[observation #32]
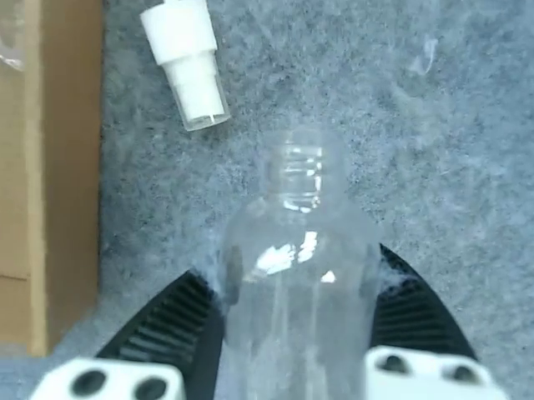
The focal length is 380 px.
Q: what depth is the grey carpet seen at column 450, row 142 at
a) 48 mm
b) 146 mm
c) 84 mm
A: b)
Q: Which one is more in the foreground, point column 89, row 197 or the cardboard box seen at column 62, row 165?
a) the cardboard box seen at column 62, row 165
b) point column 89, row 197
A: a)
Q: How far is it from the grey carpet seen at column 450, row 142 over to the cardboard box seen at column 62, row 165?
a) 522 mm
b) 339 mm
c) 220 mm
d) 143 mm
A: d)
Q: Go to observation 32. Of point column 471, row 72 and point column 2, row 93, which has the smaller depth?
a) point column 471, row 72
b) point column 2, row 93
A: a)
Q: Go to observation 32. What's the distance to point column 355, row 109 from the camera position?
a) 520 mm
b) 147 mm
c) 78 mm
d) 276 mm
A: b)
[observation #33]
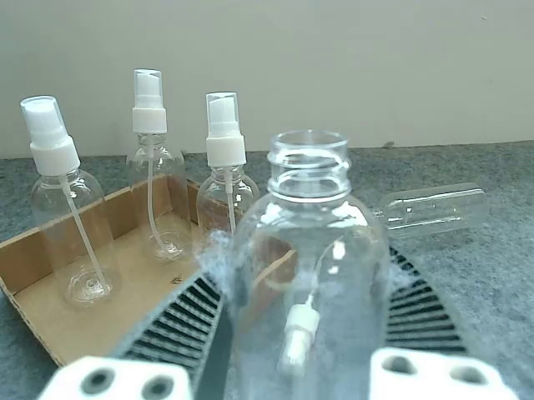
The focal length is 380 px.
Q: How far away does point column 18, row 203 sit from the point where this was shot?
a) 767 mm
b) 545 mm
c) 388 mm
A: c)
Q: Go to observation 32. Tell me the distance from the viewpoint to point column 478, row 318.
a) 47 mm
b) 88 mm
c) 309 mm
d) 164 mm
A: d)
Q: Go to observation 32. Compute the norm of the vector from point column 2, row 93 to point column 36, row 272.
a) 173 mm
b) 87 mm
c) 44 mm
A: b)
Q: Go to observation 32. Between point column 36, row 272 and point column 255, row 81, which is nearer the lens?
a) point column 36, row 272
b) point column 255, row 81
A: a)
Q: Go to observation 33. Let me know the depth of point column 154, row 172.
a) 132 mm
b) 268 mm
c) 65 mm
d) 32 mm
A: b)
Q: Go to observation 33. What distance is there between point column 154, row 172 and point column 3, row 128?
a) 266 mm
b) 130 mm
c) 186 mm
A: a)
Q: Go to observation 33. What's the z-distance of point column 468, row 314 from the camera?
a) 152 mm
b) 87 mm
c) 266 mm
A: c)
